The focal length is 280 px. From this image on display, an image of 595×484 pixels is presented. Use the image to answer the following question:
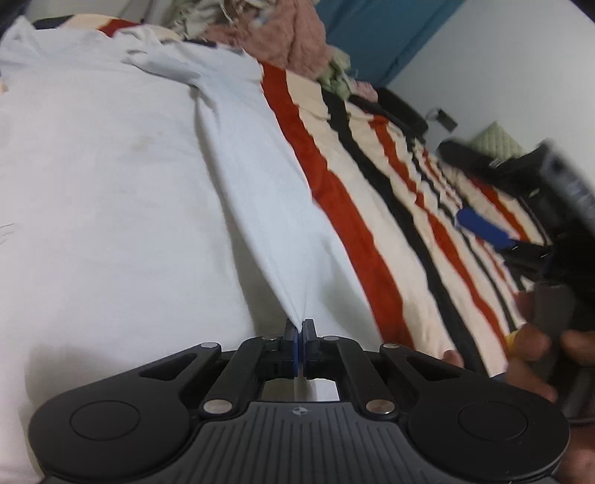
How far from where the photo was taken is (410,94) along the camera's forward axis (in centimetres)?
170.7

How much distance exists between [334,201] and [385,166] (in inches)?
15.11

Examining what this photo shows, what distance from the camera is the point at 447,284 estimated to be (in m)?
0.458

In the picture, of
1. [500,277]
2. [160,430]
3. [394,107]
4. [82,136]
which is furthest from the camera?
[394,107]

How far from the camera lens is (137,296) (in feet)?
0.496

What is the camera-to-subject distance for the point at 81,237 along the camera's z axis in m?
0.144

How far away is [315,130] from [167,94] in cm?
32.4

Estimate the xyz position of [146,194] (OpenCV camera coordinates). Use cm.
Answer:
(-12.5, -5.2, 19.1)

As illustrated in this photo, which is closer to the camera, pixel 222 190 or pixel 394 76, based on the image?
pixel 222 190

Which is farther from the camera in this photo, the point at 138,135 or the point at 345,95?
the point at 345,95

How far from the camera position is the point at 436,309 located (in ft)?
1.235

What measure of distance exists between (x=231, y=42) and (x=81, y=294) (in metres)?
1.280

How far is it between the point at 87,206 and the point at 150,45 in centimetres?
42.6

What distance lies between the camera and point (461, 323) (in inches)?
15.72

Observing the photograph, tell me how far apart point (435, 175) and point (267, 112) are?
835 mm

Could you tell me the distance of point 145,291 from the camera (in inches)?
6.15

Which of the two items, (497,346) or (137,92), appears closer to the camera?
(137,92)

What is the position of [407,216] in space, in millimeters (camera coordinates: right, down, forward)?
(204, -86, 517)

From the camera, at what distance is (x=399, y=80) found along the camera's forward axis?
176.3cm

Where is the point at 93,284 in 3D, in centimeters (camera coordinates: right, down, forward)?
(-13.2, 1.5, 13.7)

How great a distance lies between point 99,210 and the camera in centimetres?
16.1

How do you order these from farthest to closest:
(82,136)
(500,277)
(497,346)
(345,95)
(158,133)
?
1. (345,95)
2. (500,277)
3. (497,346)
4. (158,133)
5. (82,136)

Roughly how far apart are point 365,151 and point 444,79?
5.061ft
